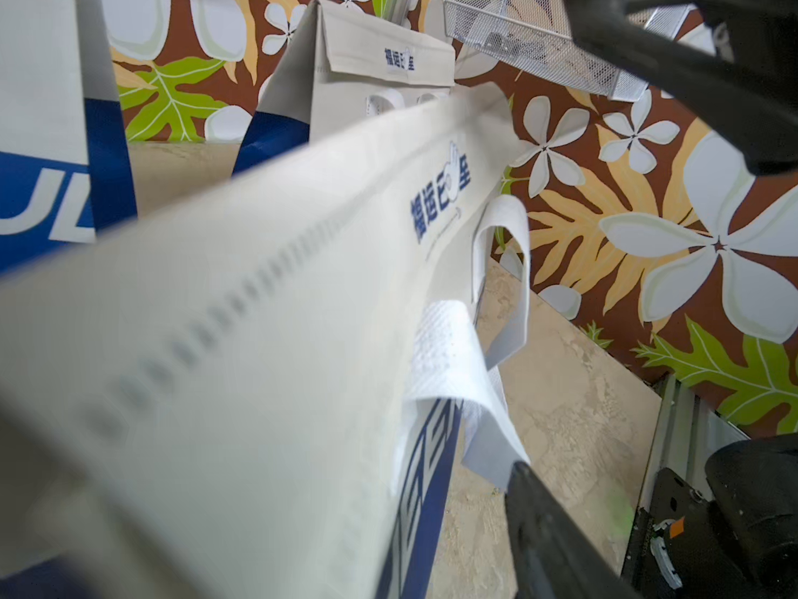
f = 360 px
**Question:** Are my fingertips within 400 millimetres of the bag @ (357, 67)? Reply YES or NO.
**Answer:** YES

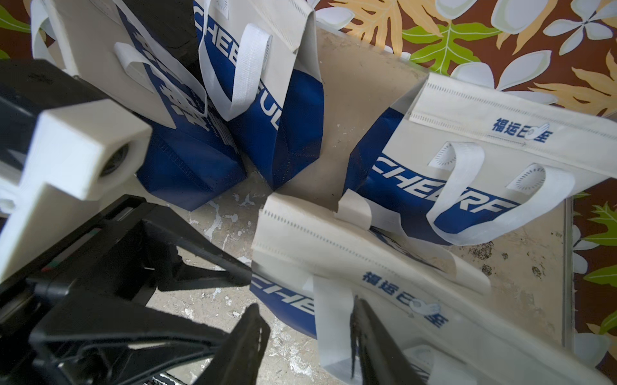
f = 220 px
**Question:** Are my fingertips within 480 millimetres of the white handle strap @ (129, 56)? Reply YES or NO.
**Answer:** YES

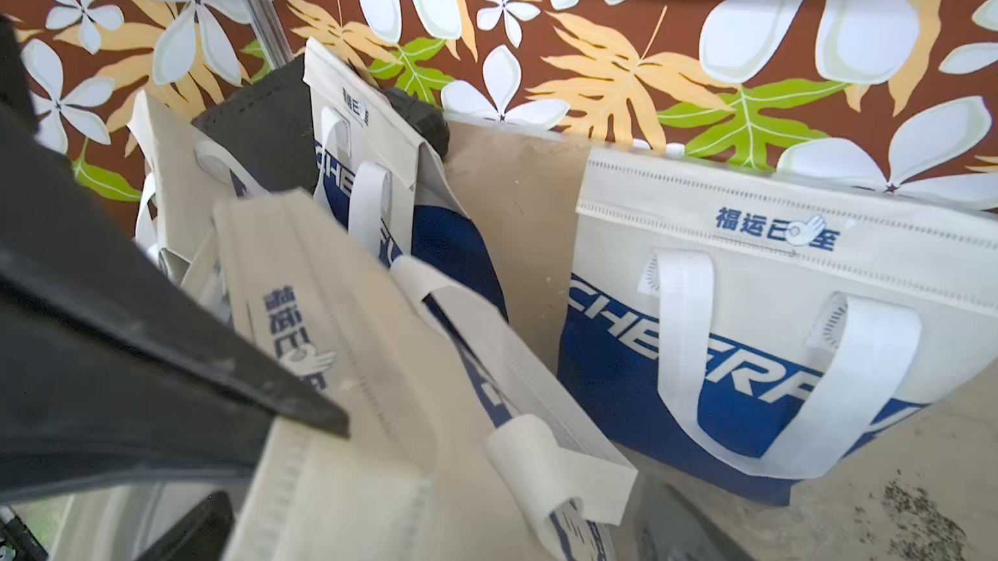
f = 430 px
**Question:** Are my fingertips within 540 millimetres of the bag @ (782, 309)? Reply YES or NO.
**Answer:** YES

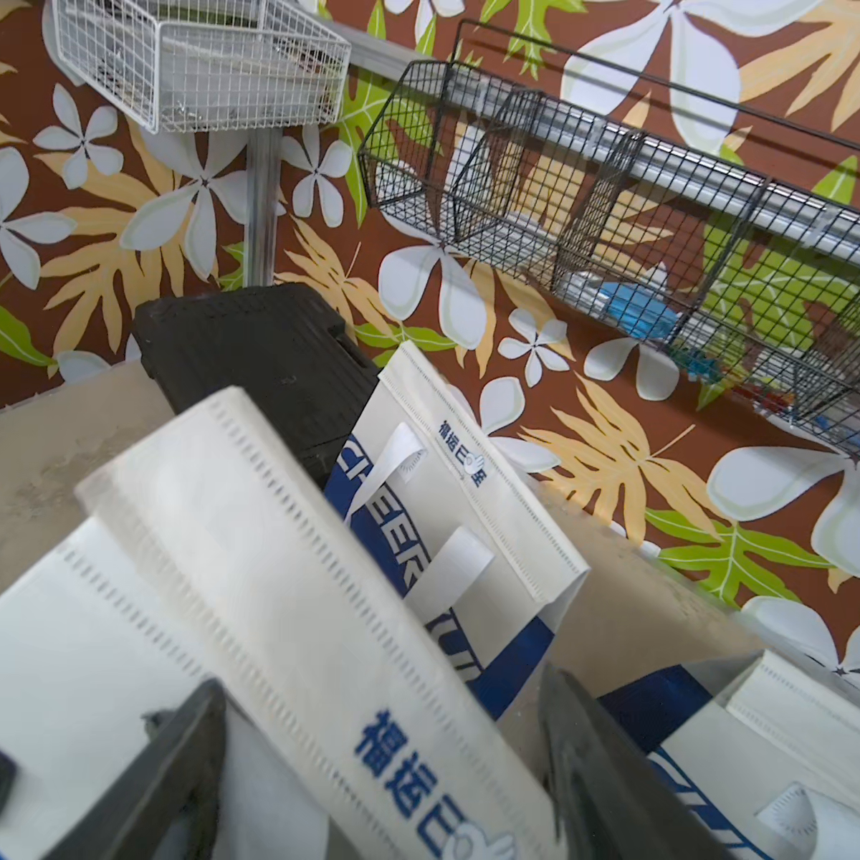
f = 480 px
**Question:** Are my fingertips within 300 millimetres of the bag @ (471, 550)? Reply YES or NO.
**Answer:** YES

